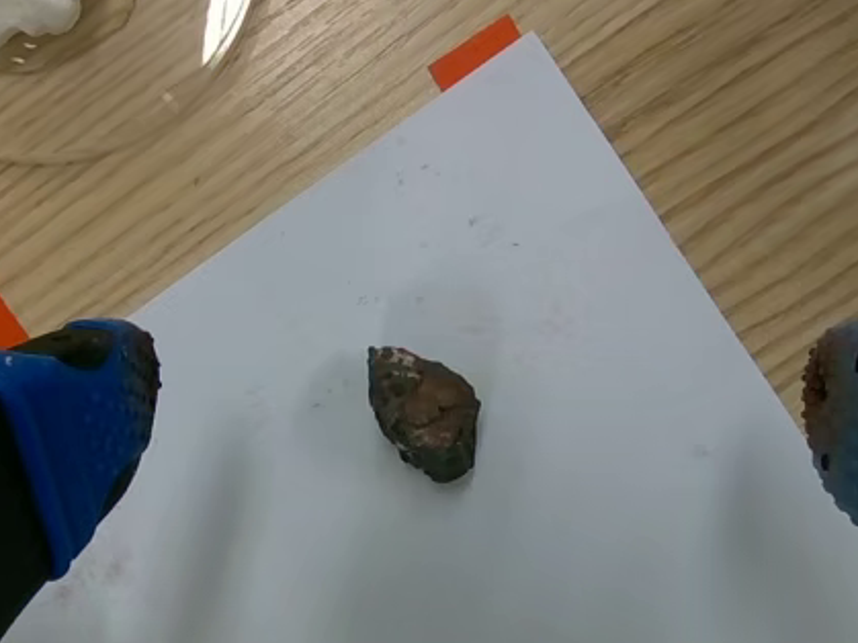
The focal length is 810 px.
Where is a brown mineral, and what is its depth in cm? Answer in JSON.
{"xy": [429, 408], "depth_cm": 14.5}
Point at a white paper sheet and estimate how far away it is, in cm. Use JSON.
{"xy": [633, 631], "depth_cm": 16.5}
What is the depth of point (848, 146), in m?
0.160
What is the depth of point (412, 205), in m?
0.160
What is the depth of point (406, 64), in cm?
15.8
